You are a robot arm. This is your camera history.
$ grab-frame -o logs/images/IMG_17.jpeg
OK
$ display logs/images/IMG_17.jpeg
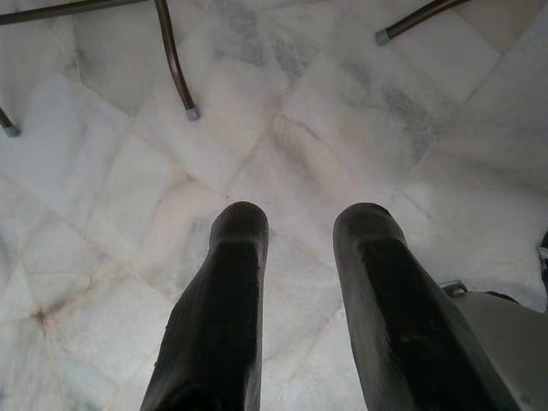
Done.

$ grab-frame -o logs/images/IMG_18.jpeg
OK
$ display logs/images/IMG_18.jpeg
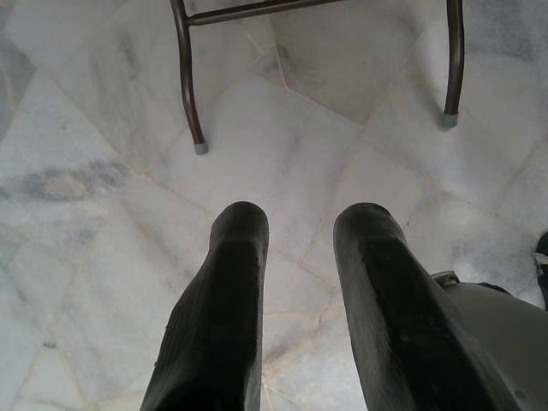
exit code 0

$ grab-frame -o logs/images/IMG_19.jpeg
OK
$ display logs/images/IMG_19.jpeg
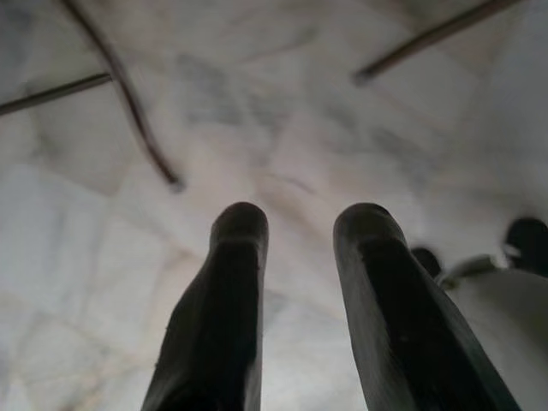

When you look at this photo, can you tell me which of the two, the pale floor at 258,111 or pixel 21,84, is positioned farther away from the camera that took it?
pixel 21,84
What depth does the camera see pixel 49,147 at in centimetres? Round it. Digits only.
79
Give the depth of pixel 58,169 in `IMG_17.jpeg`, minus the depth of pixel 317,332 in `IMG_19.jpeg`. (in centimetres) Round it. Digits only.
18
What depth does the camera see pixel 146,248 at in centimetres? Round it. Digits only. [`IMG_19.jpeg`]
69
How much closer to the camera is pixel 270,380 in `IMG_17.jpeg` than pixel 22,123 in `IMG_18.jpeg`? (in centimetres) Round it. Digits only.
12
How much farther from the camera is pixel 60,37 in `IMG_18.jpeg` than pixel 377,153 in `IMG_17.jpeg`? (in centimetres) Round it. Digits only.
14
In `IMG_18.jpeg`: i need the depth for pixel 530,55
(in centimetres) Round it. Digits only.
61
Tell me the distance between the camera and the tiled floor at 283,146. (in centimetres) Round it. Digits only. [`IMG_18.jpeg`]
68
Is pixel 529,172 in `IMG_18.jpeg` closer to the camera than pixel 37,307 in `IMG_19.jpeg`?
yep
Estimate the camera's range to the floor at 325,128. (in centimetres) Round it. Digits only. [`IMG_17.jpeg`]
67
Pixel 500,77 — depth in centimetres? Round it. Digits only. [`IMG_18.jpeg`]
61
